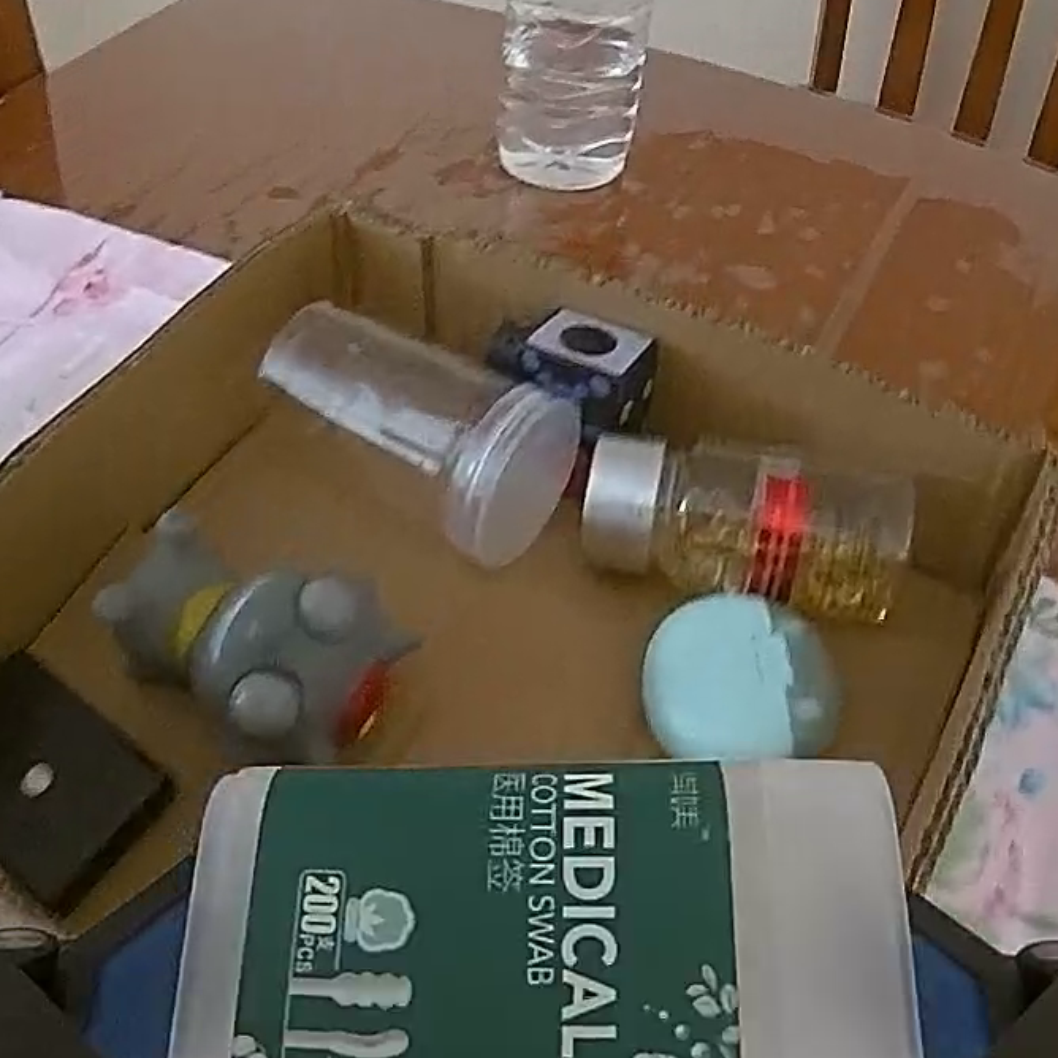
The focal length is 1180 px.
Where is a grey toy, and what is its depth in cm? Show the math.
Position in the image: (287, 658)
Edges: (135, 569), (382, 705)
Span in pixels = √((382 - 135)² + (705 - 569)²) = 282 px
Physical span ≈ 7.4 cm
Depth = focal length × physical span / span in pixels = 1180 × 7.4 / 282 = 31.0 cm
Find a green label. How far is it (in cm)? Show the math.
Position in the image: (490, 1001)
Edges: (238, 1009), (737, 994)
Span in pixels = √((737 - 238)² + (1009 - 994)²) = 499 px
Physical span ≈ 4.9 cm
Depth = focal length × physical span / span in pixels = 1180 × 4.9 / 499 = 11.6 cm
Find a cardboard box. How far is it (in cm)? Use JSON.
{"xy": [525, 664], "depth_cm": 33.6}
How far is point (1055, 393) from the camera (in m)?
0.446
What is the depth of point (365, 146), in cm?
54.4
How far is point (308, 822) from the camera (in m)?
0.120
